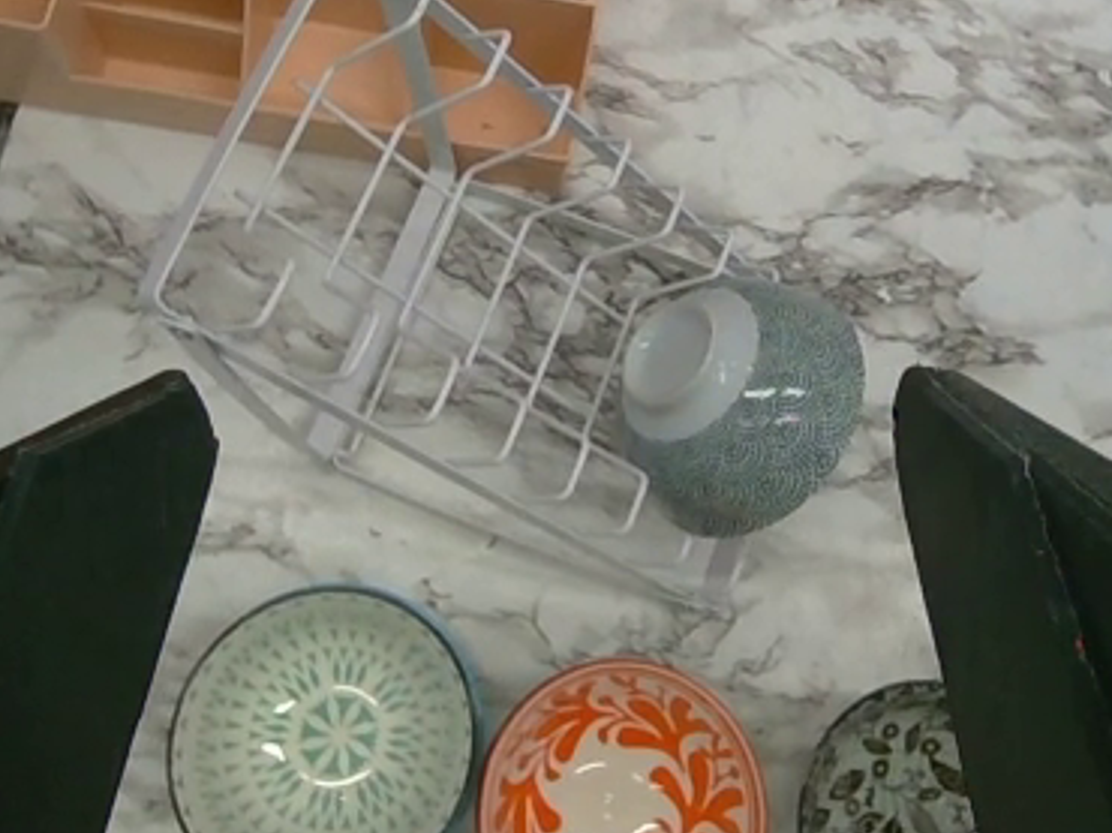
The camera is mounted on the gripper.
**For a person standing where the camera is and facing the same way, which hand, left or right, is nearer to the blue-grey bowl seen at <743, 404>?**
right

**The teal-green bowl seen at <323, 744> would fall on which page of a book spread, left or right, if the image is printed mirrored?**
right

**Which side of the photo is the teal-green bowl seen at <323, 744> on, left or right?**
left

